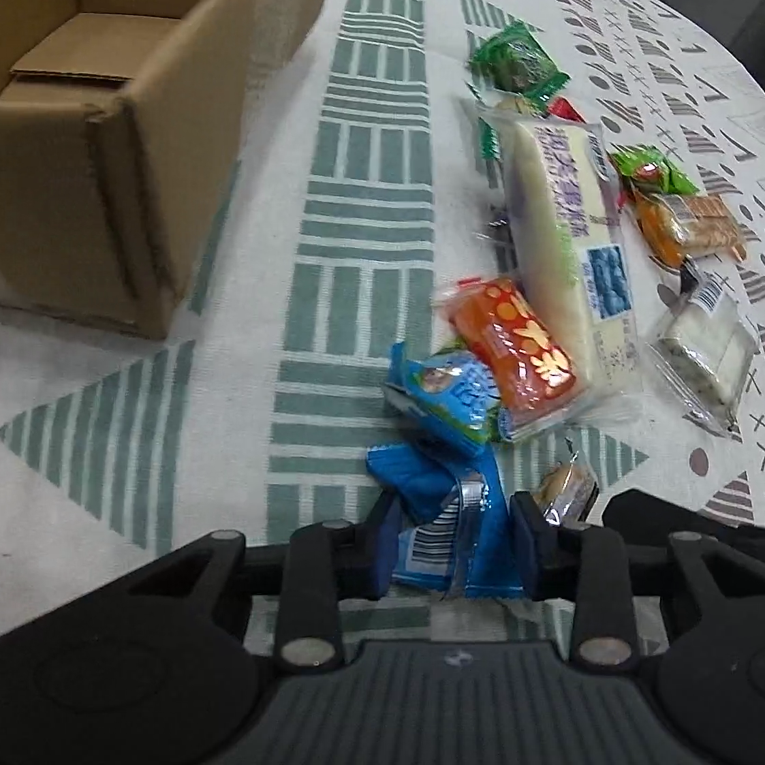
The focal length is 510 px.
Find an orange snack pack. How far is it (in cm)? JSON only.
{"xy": [492, 316], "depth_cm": 17.9}
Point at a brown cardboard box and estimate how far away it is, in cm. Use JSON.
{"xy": [83, 60], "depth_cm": 16.0}
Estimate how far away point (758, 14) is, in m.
0.473
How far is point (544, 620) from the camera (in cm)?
16.5
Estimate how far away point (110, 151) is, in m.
0.069
